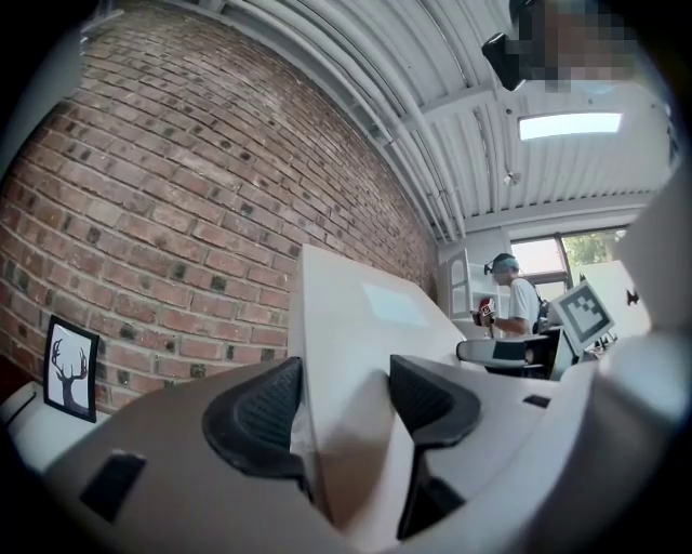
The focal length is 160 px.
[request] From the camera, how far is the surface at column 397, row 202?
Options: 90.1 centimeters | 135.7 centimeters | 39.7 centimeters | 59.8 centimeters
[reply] 135.7 centimeters
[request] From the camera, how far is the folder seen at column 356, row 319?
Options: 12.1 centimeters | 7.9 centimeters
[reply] 12.1 centimeters
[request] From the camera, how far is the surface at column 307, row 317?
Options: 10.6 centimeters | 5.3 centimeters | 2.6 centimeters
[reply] 10.6 centimeters
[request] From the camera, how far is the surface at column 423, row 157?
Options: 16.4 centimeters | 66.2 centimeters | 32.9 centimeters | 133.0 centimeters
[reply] 133.0 centimeters
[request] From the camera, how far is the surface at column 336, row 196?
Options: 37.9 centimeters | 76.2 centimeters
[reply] 76.2 centimeters
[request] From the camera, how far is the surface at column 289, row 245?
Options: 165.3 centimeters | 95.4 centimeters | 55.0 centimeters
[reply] 55.0 centimeters
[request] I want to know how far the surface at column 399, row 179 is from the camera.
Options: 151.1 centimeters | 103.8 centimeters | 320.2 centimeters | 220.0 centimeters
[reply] 151.1 centimeters
